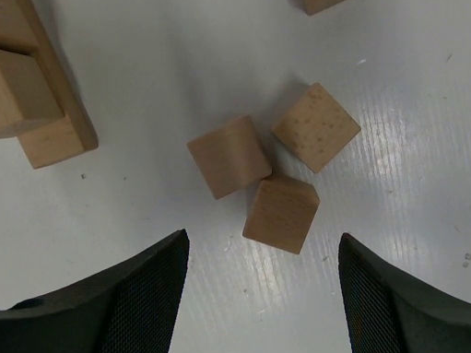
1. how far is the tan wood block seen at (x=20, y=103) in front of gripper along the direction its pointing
1.6 in
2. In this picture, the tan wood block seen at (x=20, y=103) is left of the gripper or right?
Left
